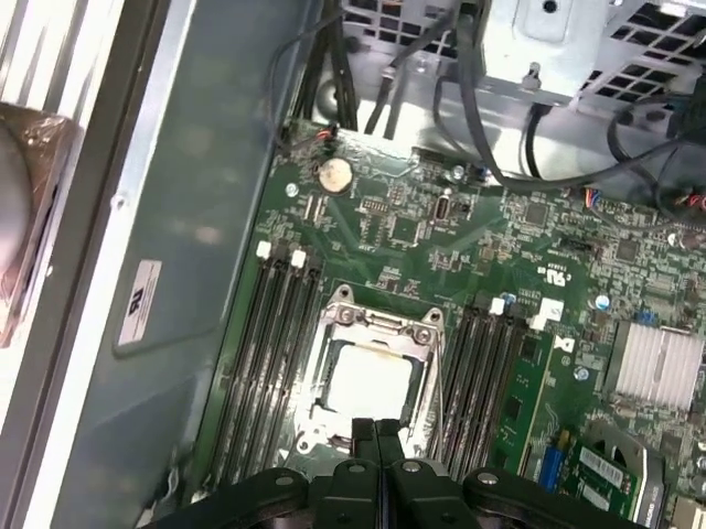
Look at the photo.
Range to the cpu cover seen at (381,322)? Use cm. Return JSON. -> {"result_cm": 25.5}
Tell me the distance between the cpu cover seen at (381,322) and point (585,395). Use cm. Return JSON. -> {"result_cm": 12.9}
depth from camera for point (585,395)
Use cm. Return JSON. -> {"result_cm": 25.7}
